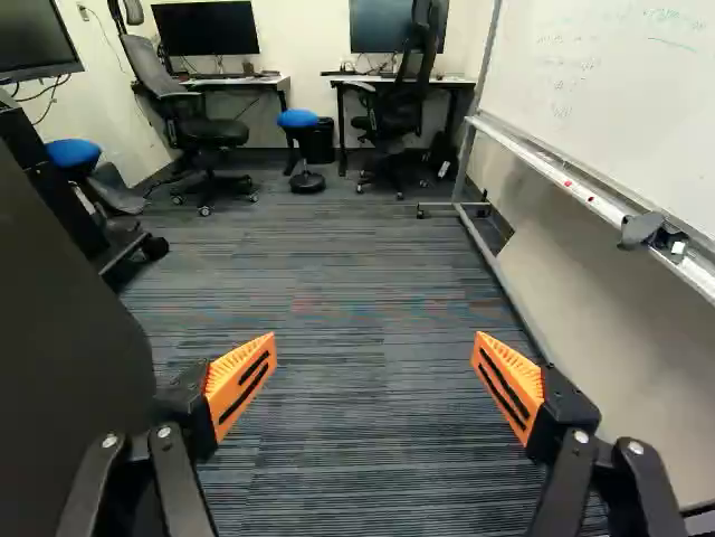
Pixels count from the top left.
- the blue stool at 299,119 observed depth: 1.96 m
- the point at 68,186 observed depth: 1.18 m
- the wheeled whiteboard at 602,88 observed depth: 0.76 m
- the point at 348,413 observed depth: 0.95 m
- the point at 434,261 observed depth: 1.63 m
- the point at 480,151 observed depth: 2.19 m
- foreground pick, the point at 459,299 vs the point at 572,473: the point at 572,473
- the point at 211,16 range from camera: 2.11 m
